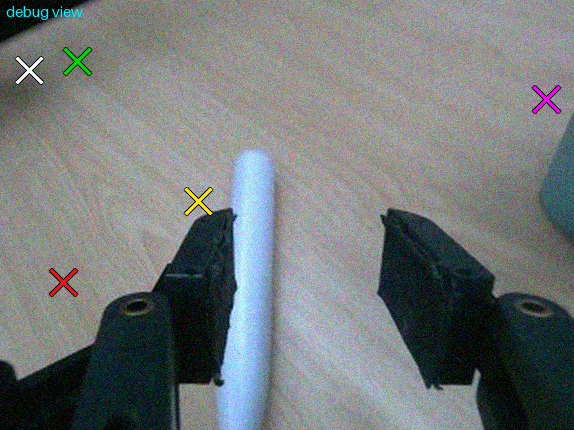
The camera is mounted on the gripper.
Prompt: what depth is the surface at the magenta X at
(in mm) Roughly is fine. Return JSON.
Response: {"result_mm": 262}

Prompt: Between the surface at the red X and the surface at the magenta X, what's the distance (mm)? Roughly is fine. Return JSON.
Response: {"result_mm": 325}

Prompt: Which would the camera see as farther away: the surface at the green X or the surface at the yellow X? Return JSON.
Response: {"result": "surface at the green X"}

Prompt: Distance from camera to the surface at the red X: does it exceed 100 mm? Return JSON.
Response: {"result": true}

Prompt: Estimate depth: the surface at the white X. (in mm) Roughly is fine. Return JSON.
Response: {"result_mm": 372}

